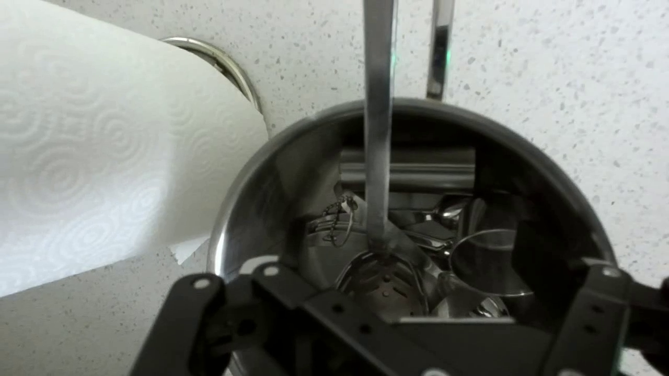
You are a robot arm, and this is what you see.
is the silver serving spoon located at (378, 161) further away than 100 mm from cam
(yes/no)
Yes.
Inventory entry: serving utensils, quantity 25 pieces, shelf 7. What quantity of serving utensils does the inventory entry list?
The entry lists 25 pieces.
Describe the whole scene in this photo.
A round, shiny metal container sits on a pale speckled surface, with several metal utensils and other items inside it. A roll of white paper towel is to the left, and another strip of metal lies near the top. Black gripper parts reach in from the bottom of the view.
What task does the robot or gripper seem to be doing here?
Handling utensils in a container
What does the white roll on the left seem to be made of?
It seems to be made of soft, embossed paper.
